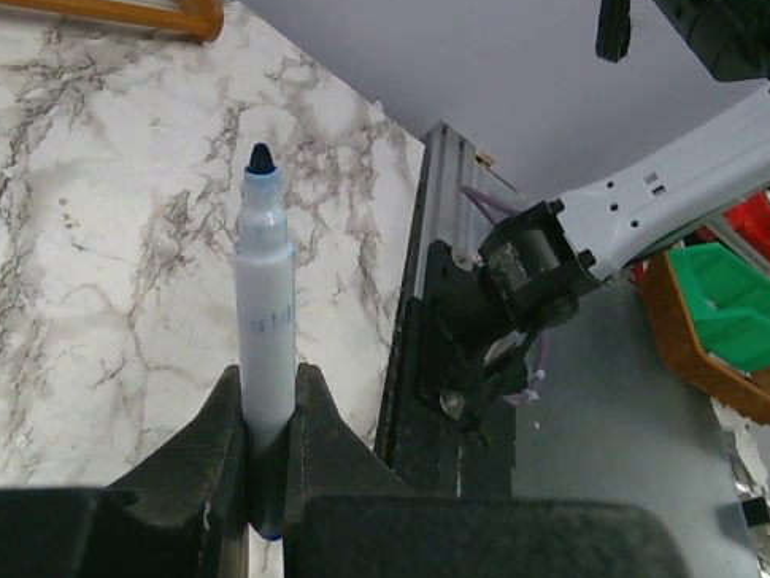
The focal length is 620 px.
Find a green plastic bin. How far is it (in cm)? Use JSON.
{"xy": [746, 324], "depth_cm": 76.2}
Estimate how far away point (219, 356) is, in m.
0.420
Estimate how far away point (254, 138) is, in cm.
55.9
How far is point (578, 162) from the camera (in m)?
0.770
